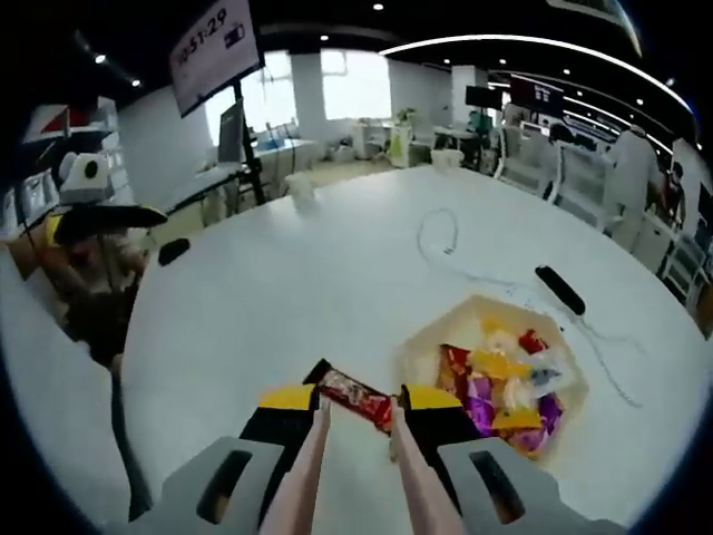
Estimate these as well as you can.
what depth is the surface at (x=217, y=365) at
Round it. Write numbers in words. Twenty-three centimetres.
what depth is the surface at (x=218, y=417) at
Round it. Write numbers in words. Eighteen centimetres.
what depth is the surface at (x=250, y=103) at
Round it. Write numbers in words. Three hundred five centimetres.
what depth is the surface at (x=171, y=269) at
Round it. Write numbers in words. Forty-one centimetres.
